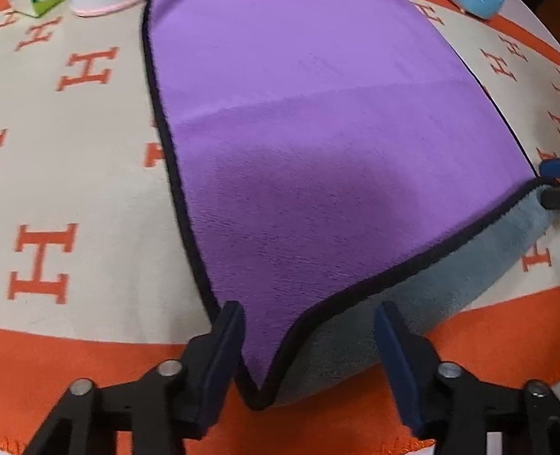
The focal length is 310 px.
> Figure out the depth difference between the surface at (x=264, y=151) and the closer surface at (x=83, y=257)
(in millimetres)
31
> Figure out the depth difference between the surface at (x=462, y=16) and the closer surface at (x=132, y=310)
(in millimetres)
172
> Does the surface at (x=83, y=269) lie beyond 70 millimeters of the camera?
Yes
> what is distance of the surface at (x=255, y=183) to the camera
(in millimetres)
169
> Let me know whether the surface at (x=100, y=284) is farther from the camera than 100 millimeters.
Yes
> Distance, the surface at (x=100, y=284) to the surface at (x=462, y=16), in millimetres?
508
